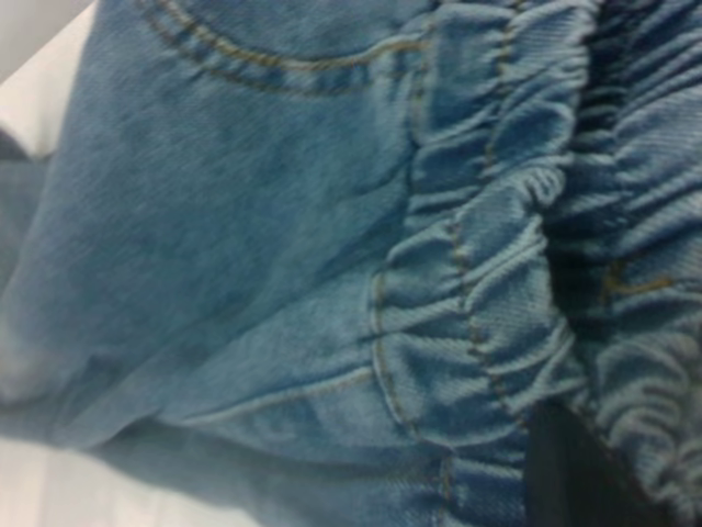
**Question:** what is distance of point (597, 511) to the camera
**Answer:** 8.2 cm

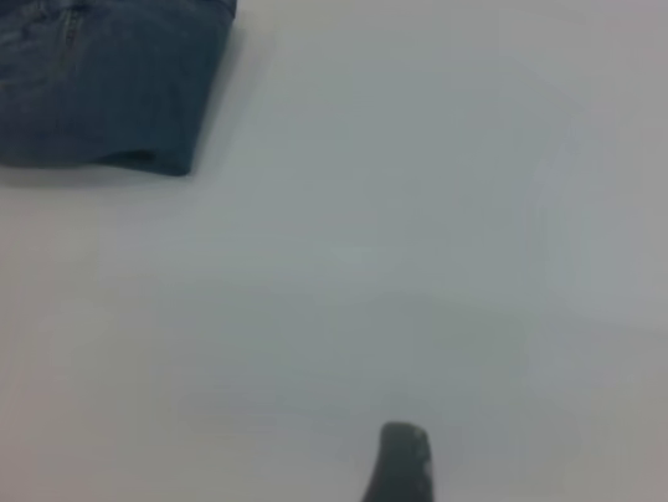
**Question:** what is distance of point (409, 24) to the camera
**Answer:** 61.4 cm

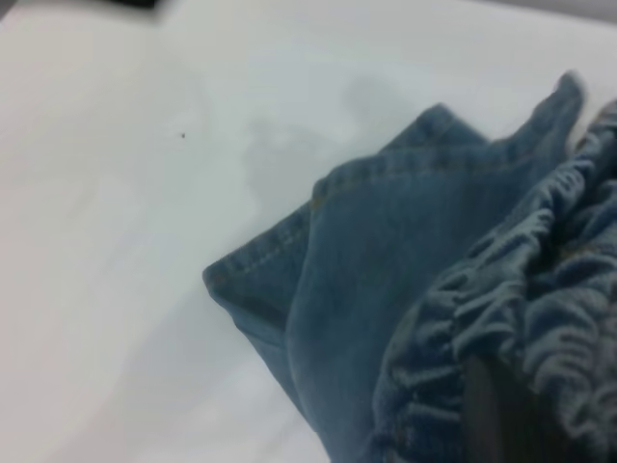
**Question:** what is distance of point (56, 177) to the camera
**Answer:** 48.4 cm

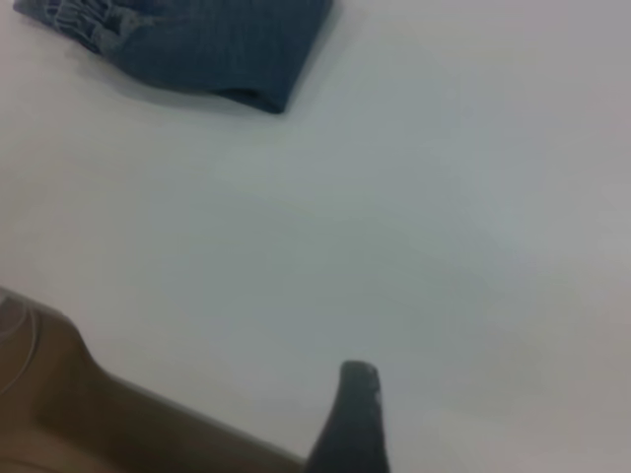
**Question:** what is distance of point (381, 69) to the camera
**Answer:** 54.9 cm

